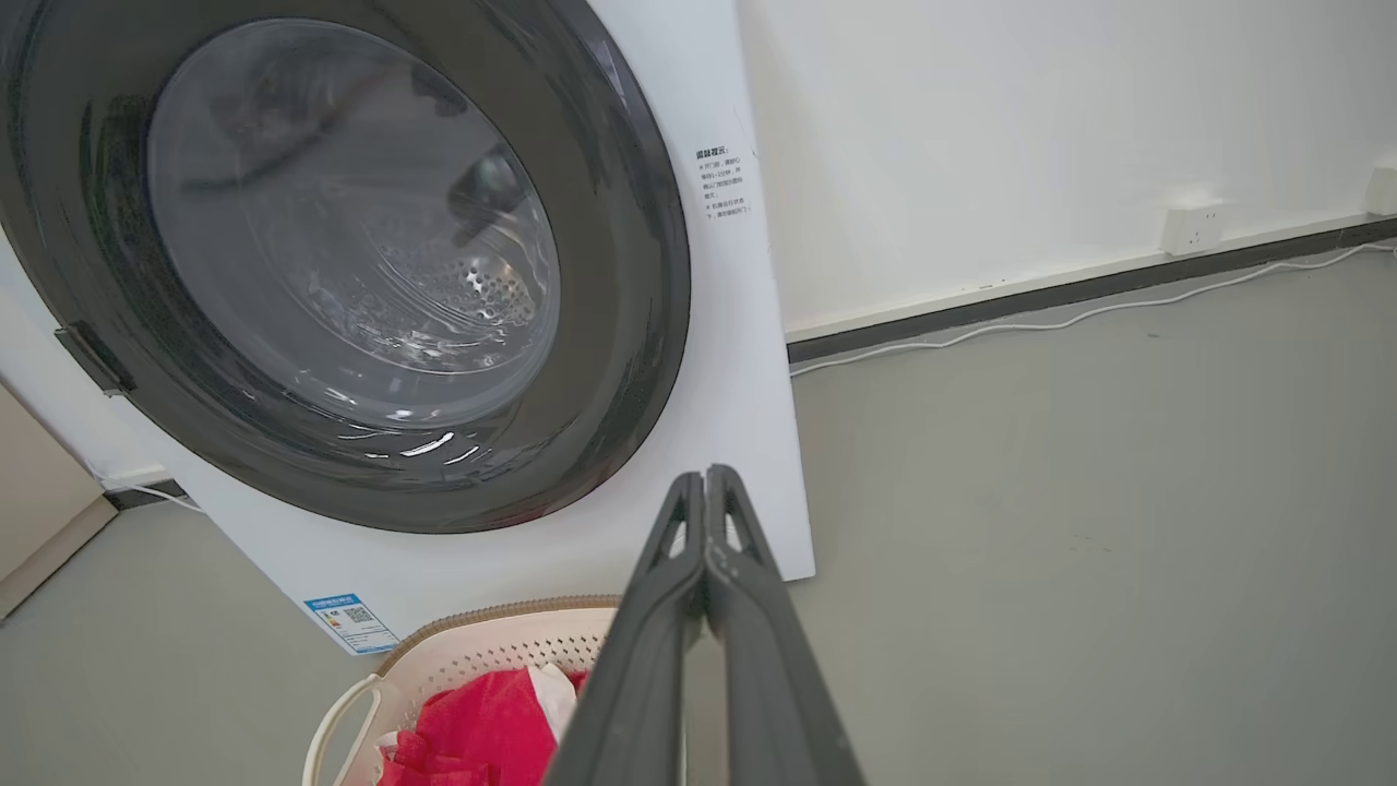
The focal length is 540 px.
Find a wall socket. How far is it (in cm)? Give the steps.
Position in the image: (1195, 225)
Opposite edges: (1165, 233), (1224, 225)
Apparent size = √((1224 - 1165)² + (233 - 225)²) = 60 px
Real size ≈ 9.5 cm
Depth = focal length · real size / apparent size = 540 · 9.5 / 60 = 85.5 cm
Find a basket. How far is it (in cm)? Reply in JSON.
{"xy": [540, 631], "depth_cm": 50.6}
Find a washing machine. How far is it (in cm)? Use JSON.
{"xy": [385, 216], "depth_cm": 40.5}
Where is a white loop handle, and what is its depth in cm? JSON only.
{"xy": [366, 686], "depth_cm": 47.9}
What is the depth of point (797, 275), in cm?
90.8
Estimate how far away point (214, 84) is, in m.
0.325
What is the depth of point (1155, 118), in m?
0.752
